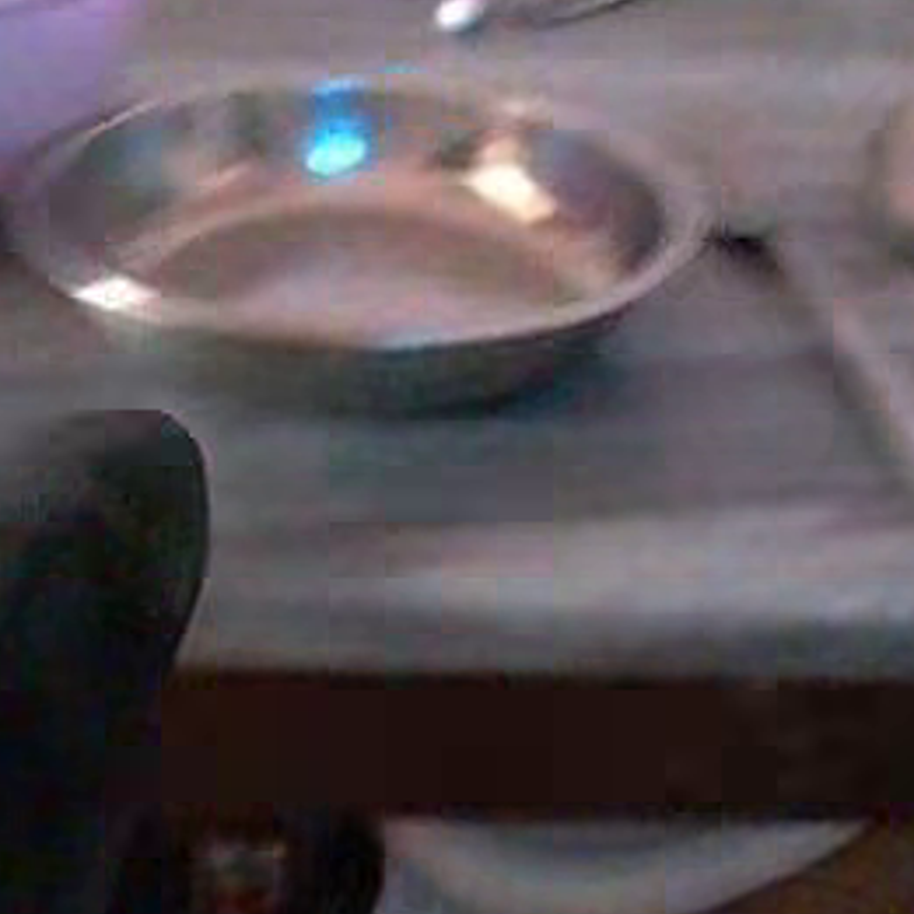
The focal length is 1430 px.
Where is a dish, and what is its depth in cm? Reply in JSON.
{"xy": [351, 222], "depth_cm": 34.4}
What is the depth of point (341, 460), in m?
0.276
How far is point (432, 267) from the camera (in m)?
0.336
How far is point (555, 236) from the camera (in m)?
0.346
